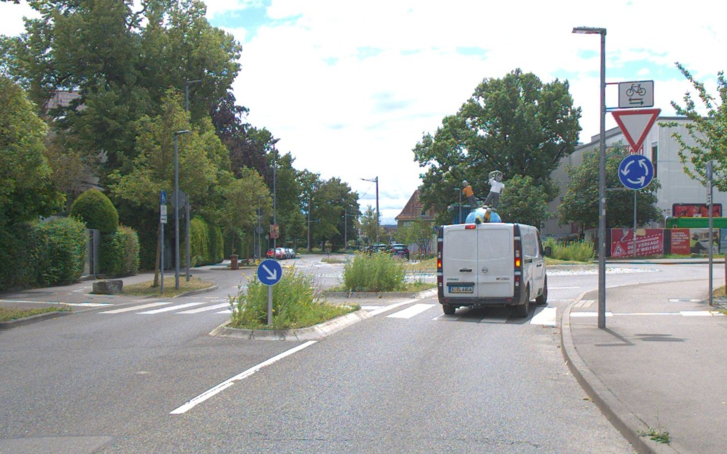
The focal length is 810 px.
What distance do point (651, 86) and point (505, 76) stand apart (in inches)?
2365

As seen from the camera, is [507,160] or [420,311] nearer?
[420,311]

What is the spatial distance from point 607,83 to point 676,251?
45.0 m

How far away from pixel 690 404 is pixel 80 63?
46.6m

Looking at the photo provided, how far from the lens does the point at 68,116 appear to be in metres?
45.2

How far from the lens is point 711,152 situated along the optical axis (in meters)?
20.7

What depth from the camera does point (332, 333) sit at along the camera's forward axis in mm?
13438

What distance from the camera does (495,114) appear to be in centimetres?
7144

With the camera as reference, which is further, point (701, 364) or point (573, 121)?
point (573, 121)

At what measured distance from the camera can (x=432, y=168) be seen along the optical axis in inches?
3073

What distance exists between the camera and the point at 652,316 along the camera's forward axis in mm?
16167

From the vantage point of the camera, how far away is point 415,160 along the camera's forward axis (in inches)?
3019

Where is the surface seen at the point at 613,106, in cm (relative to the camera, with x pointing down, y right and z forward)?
(-202, 439, 1420)

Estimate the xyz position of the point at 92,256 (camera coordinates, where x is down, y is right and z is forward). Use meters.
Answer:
(1.26, -12.05, 36.16)

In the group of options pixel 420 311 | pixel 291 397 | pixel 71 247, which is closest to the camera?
pixel 291 397

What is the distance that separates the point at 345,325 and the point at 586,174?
45631 mm

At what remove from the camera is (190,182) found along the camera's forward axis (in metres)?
29.3

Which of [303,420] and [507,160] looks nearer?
[303,420]

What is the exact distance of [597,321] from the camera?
49.6ft

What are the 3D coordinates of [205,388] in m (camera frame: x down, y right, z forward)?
(1.59, -1.63, 8.36)

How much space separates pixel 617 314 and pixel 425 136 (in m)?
60.0

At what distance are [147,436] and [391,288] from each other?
1778 centimetres

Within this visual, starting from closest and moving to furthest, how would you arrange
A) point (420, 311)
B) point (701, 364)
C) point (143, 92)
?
point (701, 364), point (420, 311), point (143, 92)
